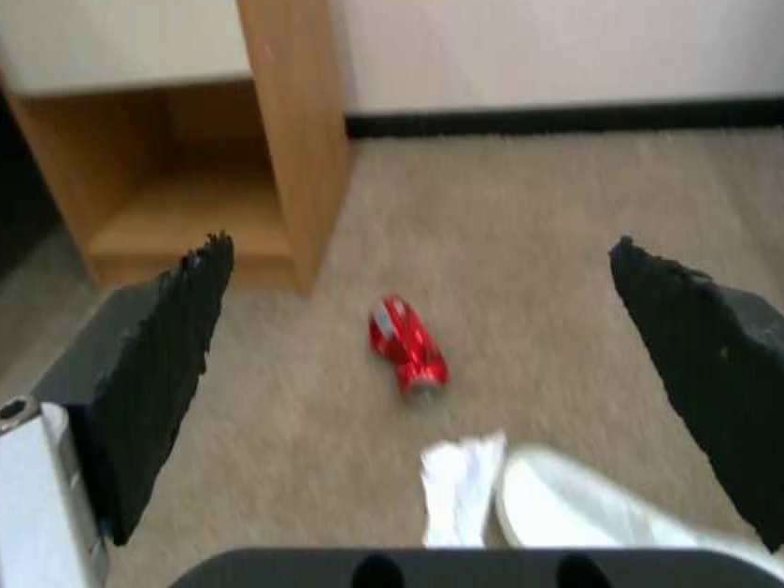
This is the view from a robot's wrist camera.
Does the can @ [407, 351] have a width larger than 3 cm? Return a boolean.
true
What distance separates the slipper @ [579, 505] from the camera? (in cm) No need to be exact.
44 cm
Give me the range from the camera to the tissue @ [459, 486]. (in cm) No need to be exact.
49 cm
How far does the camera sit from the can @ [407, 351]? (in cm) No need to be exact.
58 cm
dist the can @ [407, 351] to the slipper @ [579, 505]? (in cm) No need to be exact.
23 cm
